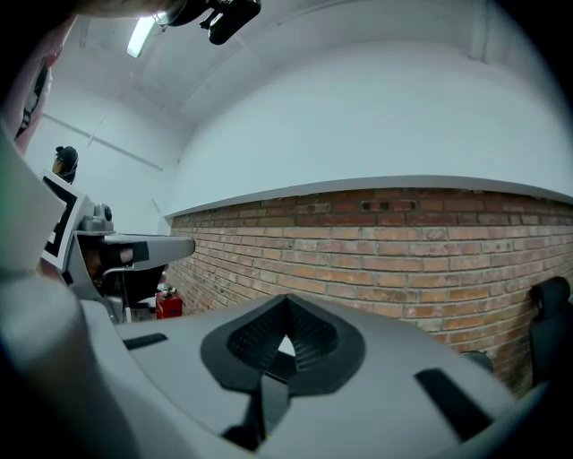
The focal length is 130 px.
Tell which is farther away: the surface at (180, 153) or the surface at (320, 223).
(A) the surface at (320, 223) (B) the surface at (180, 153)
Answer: B
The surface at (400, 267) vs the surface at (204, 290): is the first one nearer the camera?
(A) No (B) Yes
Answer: B
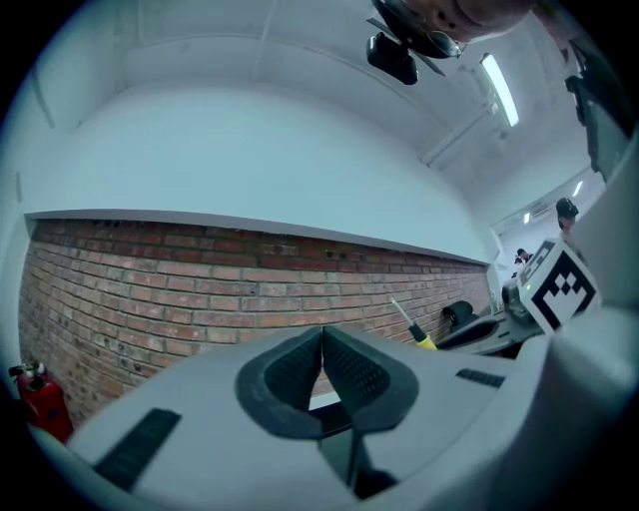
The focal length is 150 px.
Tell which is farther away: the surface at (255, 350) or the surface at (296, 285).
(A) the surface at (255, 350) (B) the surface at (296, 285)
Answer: B
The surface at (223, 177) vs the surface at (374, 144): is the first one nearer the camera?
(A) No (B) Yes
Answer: B
